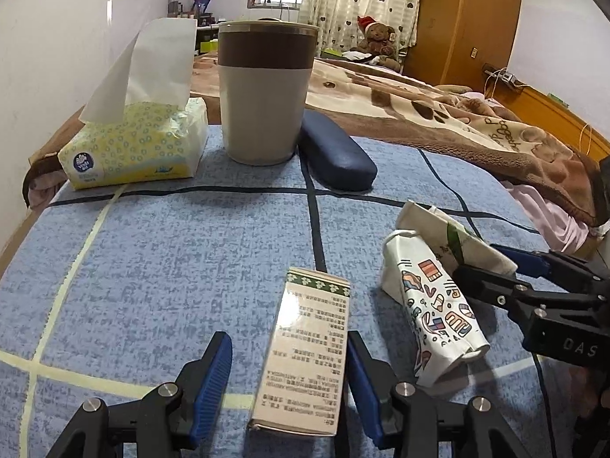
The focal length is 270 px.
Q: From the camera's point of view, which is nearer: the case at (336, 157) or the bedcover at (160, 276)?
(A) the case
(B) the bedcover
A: (B)
